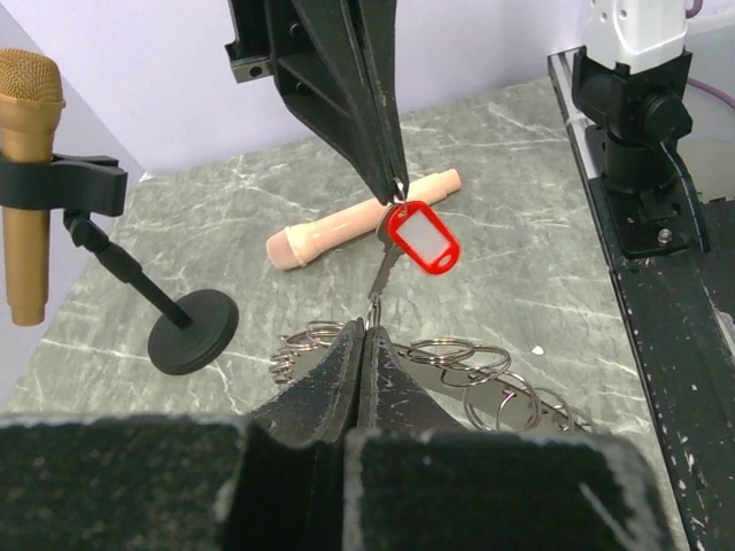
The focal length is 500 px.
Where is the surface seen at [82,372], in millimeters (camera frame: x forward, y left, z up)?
(607, 344, -117)

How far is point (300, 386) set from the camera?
9.5cm

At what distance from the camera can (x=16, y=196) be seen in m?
0.400

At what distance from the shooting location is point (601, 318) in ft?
1.365

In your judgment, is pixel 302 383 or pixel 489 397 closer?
pixel 302 383

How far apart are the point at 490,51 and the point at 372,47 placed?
582 millimetres

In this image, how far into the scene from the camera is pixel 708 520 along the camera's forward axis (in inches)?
11.86

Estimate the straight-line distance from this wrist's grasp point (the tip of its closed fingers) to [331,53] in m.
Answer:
0.111

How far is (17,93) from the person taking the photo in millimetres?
370

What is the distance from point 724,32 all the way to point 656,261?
382mm

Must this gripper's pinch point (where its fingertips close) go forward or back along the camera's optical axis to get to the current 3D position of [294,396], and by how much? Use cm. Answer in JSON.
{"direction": "back", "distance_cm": 5.9}

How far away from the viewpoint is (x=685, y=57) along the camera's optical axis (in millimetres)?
369

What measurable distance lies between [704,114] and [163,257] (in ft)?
2.270

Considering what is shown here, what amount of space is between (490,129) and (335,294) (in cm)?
30.0

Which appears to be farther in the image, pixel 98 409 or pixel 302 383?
pixel 98 409

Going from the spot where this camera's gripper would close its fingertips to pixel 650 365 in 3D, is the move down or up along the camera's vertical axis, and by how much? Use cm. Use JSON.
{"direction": "down", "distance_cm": 5.2}

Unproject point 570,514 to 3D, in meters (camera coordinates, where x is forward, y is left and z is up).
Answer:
(0.030, -0.012, -0.015)

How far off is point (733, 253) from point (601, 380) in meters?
0.164

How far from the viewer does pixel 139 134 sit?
85.1 centimetres

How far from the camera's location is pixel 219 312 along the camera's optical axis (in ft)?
1.858

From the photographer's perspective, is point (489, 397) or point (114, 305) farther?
point (114, 305)

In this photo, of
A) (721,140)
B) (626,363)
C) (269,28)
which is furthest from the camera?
(721,140)

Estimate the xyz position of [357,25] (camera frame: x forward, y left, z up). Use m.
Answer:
(0.192, 0.004, 0.096)

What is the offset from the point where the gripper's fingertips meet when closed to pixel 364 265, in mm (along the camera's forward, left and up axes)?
(407, 3, 29)

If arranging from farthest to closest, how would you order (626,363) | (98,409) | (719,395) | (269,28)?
(98,409) → (626,363) → (719,395) → (269,28)

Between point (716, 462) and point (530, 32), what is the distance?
0.582 metres

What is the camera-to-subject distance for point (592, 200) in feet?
1.662
